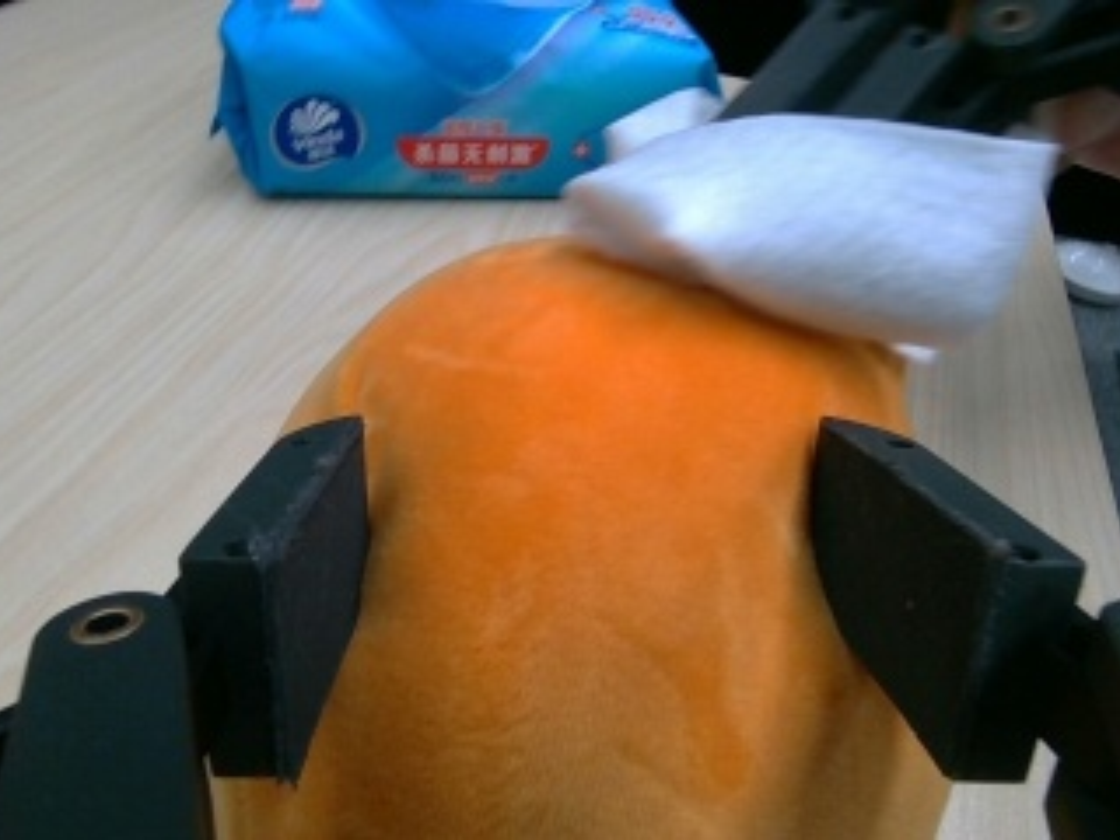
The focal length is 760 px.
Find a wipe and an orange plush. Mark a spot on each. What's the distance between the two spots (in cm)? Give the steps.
Wipe: at (848, 218), depth ≈ 9.5 cm
Orange plush: at (607, 687), depth ≈ 7.7 cm
Gap across the image ≈ 6.2 cm
Depth gap = 9.5 - 7.7 = 1.8 cm
Straight-line distance = √(gap across the image² + depth gap²) = √(6.2² + 1.8²) = 6.5 cm
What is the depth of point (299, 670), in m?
0.071
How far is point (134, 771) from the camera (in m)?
0.049
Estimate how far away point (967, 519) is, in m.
0.069
